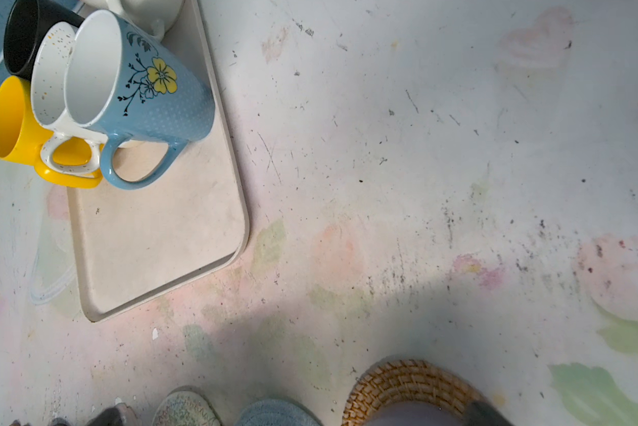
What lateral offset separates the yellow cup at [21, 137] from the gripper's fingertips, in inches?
10.2 in to the left
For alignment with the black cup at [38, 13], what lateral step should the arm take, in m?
0.239 m to the left
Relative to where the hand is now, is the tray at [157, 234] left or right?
left
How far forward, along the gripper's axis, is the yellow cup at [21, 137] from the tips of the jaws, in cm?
27.7 cm
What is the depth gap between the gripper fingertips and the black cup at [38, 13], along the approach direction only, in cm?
32.3 cm
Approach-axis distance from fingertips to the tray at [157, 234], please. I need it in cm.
26.5 cm
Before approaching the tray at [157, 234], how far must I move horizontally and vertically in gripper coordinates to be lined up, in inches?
5.5 in to the left, 3.5 in down
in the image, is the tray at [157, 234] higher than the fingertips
yes
